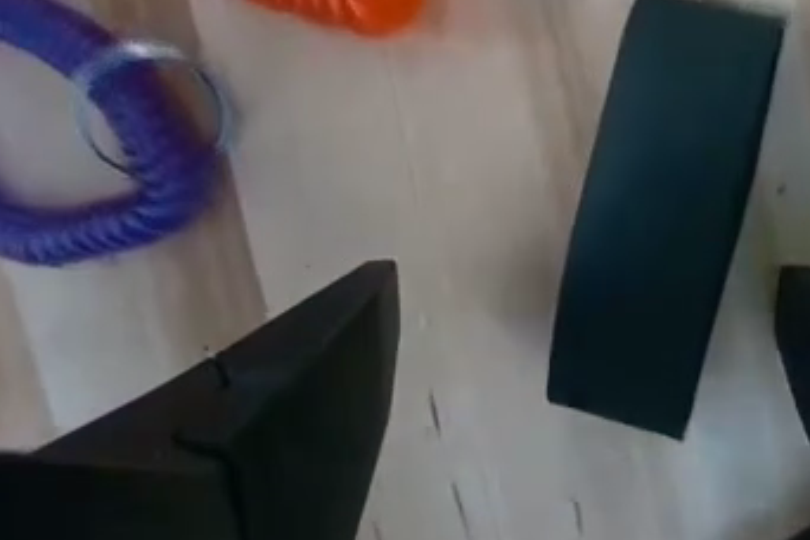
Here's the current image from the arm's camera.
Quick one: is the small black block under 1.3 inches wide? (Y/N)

Y

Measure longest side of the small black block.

About 2.2 inches

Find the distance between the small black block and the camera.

About 3.9 inches

